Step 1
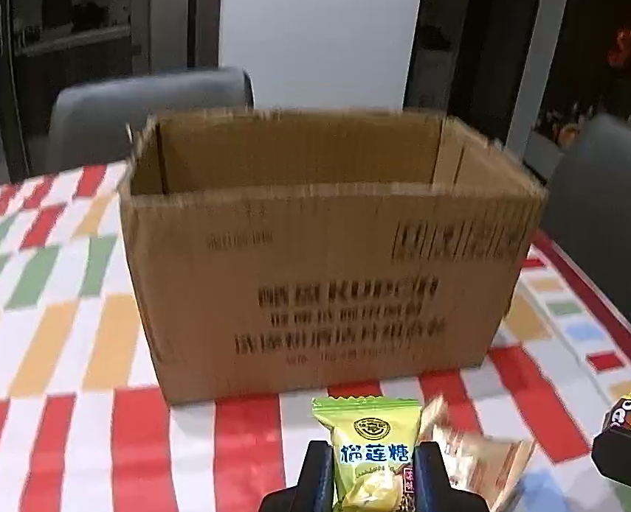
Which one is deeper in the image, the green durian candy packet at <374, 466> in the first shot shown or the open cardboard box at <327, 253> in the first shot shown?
the open cardboard box

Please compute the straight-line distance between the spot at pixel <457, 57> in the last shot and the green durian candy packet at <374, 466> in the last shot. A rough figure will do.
3765 mm

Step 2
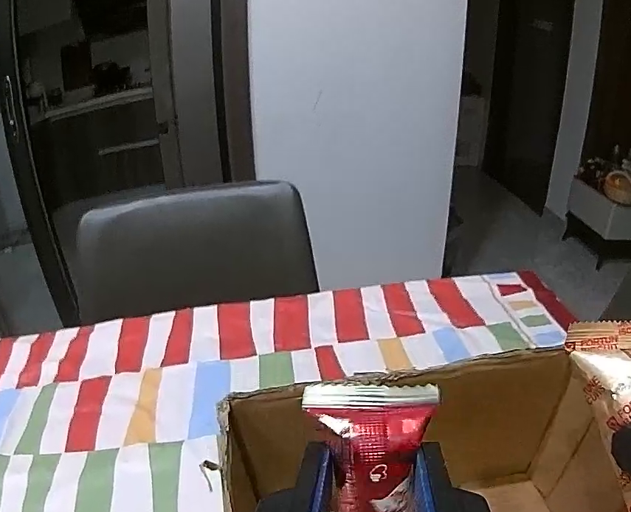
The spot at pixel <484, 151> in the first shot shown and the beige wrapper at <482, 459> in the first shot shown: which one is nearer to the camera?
the beige wrapper at <482, 459> in the first shot shown

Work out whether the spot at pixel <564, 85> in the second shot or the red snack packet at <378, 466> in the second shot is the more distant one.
the spot at pixel <564, 85> in the second shot

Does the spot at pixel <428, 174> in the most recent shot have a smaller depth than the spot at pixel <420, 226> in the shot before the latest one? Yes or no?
no

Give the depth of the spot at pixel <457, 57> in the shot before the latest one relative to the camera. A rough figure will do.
3294 mm

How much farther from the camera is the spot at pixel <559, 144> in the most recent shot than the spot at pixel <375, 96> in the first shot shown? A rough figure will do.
979 mm

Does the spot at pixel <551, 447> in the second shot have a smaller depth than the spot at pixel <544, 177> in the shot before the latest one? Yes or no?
yes

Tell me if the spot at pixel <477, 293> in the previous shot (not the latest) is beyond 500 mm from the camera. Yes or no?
no

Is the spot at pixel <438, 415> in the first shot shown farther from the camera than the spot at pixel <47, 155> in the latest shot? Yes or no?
no

